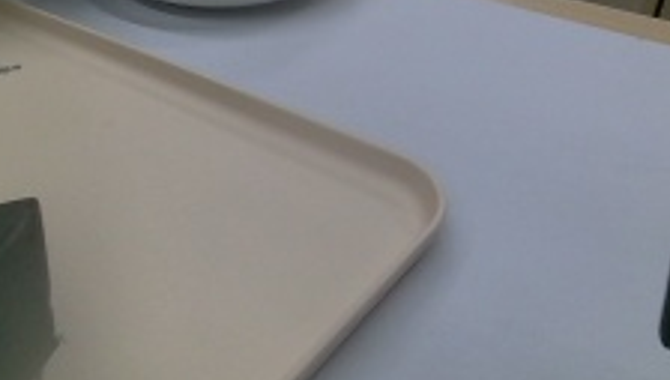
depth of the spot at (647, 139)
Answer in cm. 31.1cm
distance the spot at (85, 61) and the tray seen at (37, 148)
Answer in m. 0.083m
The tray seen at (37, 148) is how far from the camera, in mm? 283mm
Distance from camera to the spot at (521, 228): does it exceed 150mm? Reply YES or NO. YES
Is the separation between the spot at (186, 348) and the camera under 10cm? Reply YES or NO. NO
